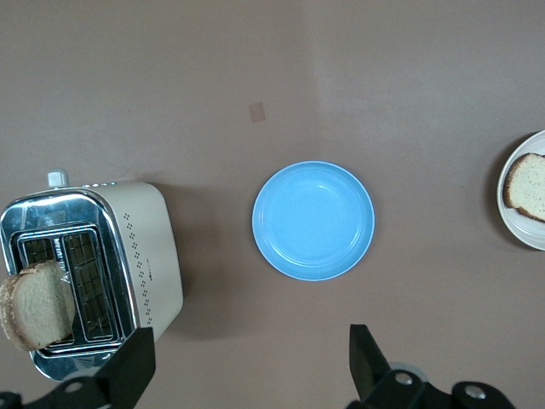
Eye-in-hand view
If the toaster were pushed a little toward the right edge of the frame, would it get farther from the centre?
No
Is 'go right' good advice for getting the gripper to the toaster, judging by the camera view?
No
